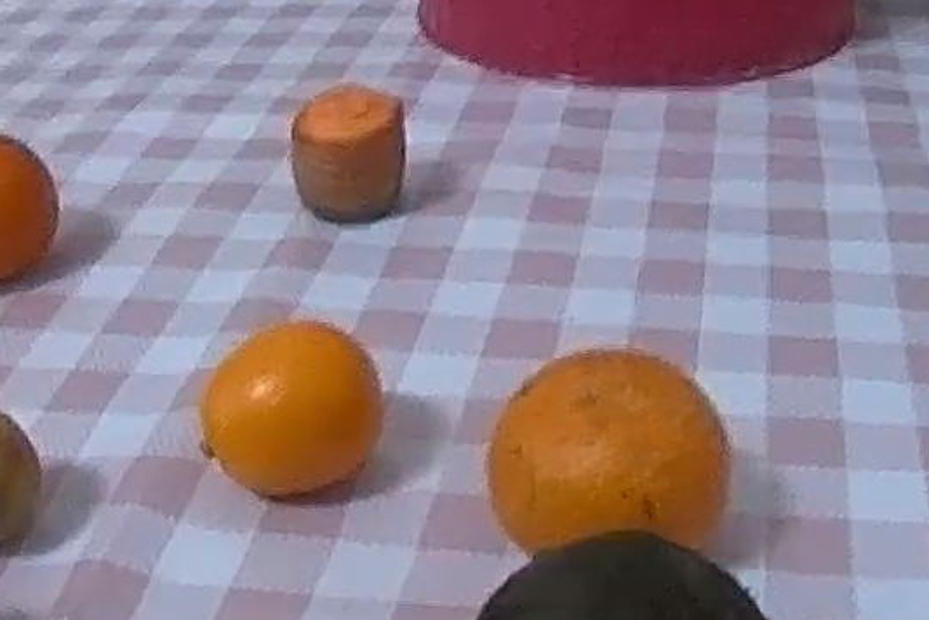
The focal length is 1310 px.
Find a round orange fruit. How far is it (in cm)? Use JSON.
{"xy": [604, 441], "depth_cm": 19.8}
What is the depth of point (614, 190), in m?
0.334
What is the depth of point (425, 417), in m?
0.252
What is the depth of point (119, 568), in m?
0.212
